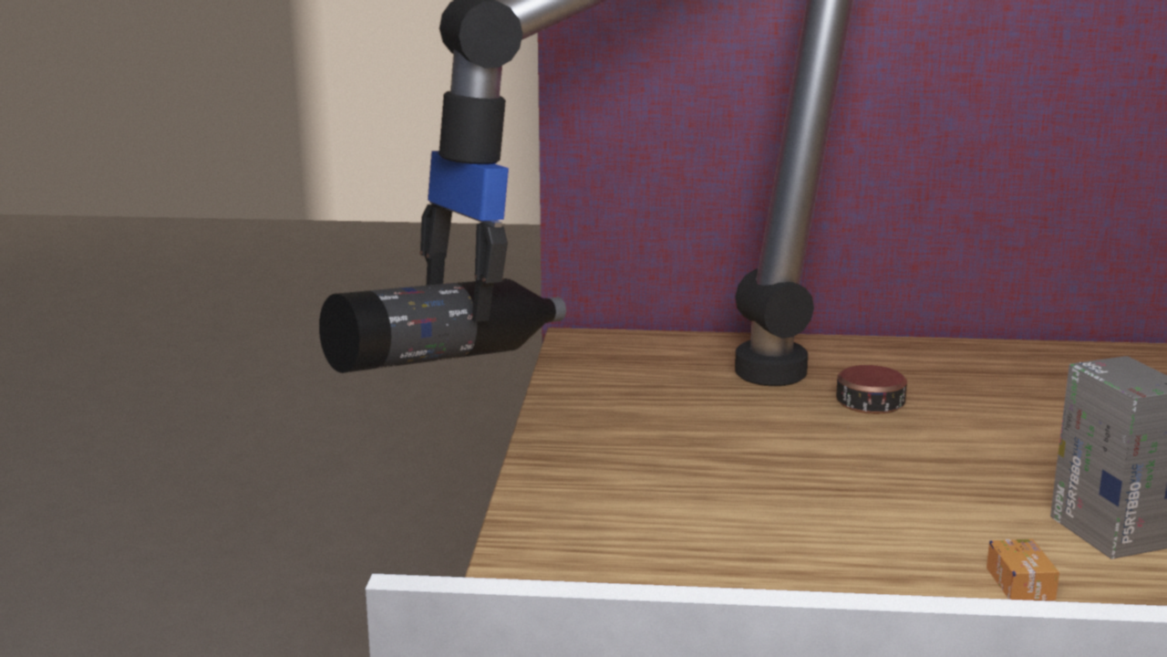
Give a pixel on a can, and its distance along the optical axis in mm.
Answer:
(871,389), 1617 mm

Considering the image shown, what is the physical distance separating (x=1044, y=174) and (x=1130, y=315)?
242 mm

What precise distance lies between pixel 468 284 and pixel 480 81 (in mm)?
240

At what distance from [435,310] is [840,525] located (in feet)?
1.64

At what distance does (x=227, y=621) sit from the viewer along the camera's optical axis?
2891mm

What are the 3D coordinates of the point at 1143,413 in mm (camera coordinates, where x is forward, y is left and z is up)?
(1242, -522, -79)

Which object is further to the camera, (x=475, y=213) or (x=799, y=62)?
(x=799, y=62)

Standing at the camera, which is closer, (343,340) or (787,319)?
(343,340)

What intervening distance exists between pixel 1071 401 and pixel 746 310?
1.635 ft

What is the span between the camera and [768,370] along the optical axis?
1705mm

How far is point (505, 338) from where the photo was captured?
156.8 cm

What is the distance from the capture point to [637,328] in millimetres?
1938

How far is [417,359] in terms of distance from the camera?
1.50m

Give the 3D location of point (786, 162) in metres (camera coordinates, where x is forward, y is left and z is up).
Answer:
(1.654, -0.252, 0.205)

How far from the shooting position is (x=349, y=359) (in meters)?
1.45

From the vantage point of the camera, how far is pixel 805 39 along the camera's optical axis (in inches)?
63.71

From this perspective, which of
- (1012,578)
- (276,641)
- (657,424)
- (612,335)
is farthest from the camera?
(276,641)

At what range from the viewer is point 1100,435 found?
1283 millimetres
